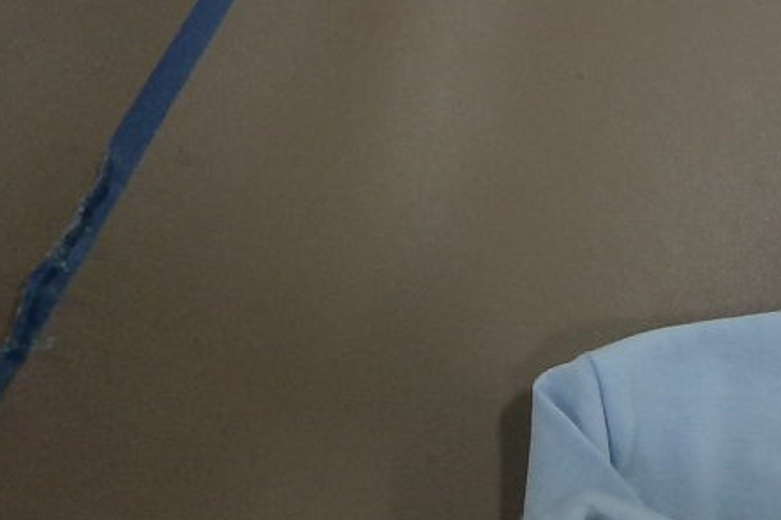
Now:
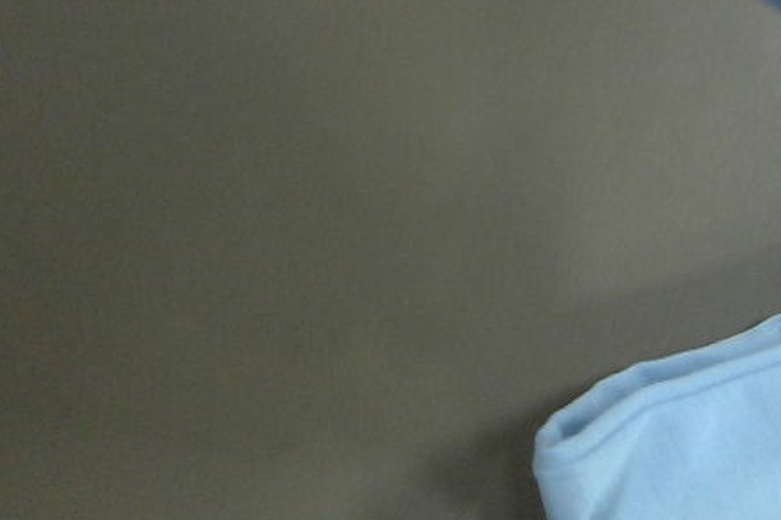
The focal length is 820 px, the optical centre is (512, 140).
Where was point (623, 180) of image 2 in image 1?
out of view
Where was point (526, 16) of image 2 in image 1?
out of view
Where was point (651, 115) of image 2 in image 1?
out of view
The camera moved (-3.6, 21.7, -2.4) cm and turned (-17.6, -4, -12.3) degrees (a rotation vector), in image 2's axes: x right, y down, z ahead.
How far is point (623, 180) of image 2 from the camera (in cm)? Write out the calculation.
Match in image 1: out of view, so can't triangulate
Depth by eye ≈ 20.7 cm
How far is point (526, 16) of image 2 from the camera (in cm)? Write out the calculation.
Match in image 1: out of view, so can't triangulate
Depth by eye ≈ 20.7 cm
